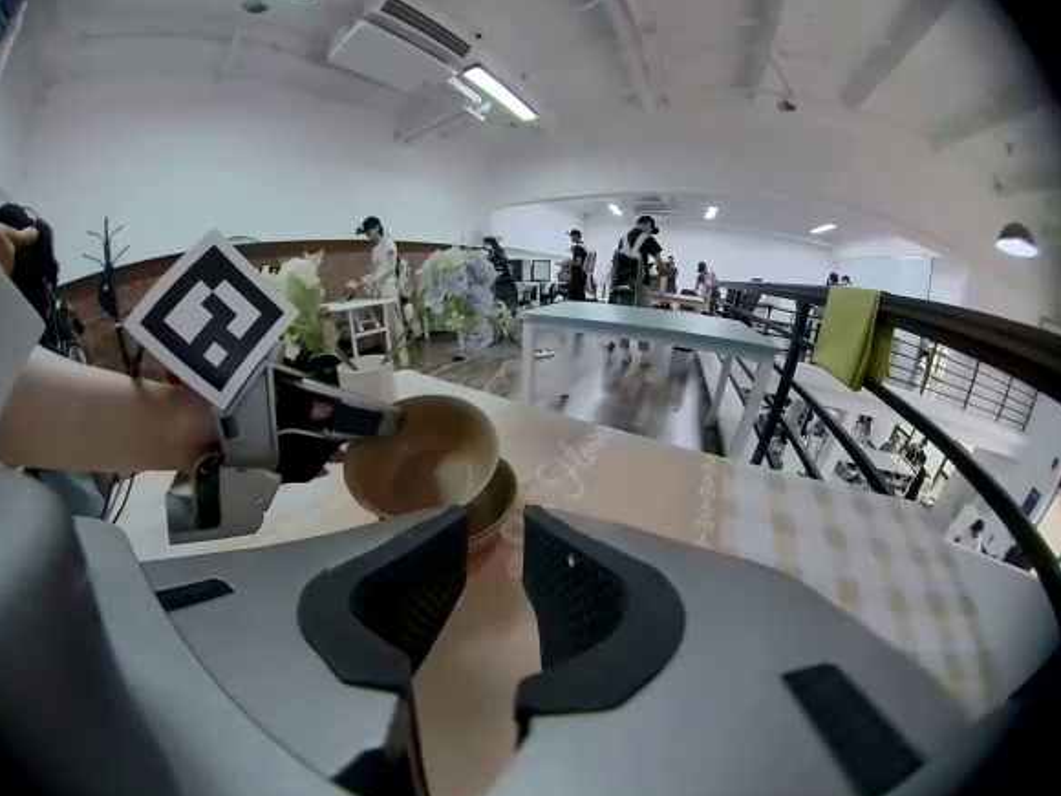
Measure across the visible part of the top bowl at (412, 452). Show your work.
Physical size ≈ 12.3 cm
Opposite edges: (343, 466), (499, 440)
Size in the image = √((499 - 343)² + (466 - 440)²) = 158 px
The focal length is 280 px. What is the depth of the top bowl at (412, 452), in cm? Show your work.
Distance from the camera = focal length × physical size / size in the image = 280 × 12.3 / 158 = 21.8 cm
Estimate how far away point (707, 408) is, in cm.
184.1
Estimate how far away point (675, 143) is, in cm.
236.6
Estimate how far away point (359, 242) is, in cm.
273.4
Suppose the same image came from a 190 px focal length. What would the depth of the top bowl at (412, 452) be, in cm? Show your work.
Distance from the camera = focal length × physical size / size in the image = 190 × 12.3 / 158 = 14.8 cm
